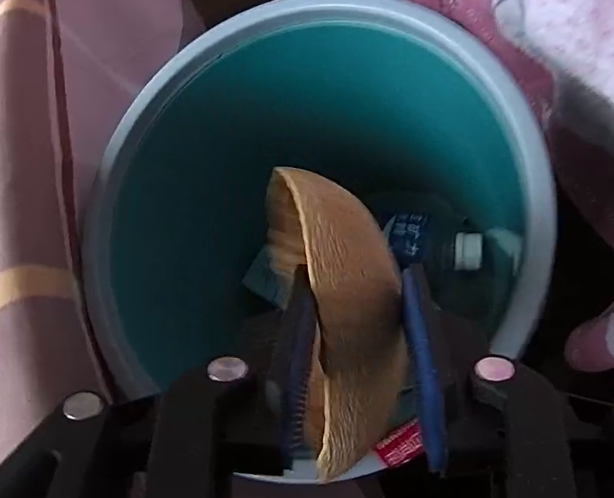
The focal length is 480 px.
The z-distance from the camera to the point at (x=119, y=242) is 256 millimetres.
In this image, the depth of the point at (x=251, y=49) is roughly 252 millimetres.
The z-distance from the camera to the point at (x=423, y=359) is 88 millimetres.
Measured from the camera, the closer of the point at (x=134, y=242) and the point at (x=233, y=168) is the point at (x=134, y=242).
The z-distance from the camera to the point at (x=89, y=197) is 249 millimetres.
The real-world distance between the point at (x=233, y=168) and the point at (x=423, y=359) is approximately 262 millimetres.
